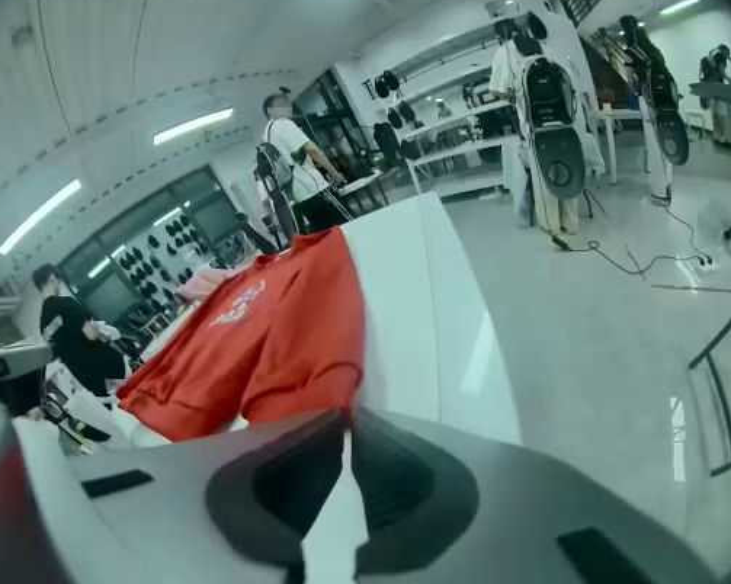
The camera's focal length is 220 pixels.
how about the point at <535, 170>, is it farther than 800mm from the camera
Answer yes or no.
Yes.

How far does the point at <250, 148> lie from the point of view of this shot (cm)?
406.9cm.

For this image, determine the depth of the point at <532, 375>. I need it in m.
0.764m.

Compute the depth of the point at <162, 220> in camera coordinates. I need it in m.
3.092m.

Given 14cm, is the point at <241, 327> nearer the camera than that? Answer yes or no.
No.

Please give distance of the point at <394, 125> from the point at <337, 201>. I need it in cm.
162.4cm.

